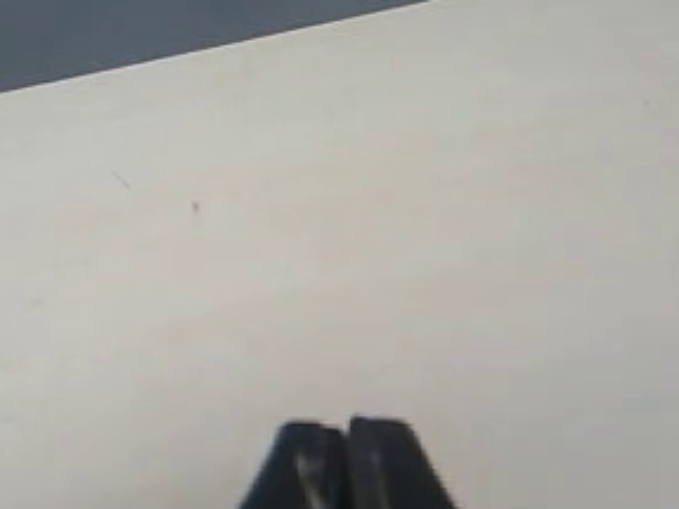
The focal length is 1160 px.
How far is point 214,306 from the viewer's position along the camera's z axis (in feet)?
1.45

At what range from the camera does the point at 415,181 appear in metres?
0.48

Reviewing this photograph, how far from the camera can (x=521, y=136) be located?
1.623ft

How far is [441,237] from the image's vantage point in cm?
44.8

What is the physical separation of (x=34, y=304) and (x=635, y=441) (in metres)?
0.24

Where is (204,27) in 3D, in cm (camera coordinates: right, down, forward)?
(-11.5, -19.3, 98.4)

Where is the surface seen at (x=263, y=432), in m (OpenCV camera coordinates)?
(-0.023, 0.055, 0.365)

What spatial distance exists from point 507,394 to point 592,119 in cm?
16.8

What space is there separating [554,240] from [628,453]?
4.28 inches

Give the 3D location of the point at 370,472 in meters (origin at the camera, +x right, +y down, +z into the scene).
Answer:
(0.003, 0.019, 0.104)

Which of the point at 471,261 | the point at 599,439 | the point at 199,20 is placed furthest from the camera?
the point at 199,20

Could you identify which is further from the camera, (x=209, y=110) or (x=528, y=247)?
(x=209, y=110)

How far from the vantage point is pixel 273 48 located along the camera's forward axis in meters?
0.62

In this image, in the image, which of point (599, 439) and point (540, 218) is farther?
point (540, 218)

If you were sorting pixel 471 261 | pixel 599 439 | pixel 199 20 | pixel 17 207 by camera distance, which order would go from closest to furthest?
pixel 599 439 → pixel 471 261 → pixel 17 207 → pixel 199 20

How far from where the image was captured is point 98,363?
0.43 metres

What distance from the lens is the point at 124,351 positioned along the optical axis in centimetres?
43.1

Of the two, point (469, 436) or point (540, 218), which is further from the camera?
point (540, 218)

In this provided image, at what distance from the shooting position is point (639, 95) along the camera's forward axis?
50.2 centimetres

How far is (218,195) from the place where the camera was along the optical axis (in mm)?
506

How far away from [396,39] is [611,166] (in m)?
0.17

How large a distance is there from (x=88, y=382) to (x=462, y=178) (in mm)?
169

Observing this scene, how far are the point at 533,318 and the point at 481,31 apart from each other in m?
0.23
